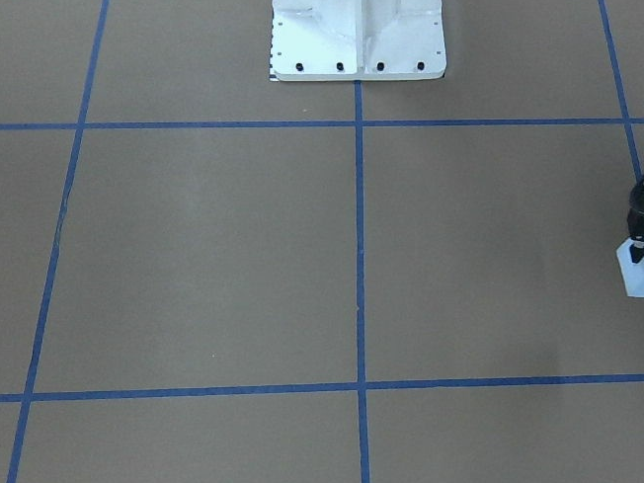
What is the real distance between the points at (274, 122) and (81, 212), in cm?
29.0
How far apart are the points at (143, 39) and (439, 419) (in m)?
0.729
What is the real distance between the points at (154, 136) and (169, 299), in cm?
25.6
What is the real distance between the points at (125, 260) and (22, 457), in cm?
26.5
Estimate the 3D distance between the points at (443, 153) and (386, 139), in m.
0.085
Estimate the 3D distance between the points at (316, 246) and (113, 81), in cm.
41.1
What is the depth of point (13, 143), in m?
0.961
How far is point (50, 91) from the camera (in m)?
0.998
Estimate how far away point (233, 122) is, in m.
0.986
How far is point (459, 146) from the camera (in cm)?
98.9
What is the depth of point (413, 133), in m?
0.997
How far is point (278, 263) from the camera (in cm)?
89.5
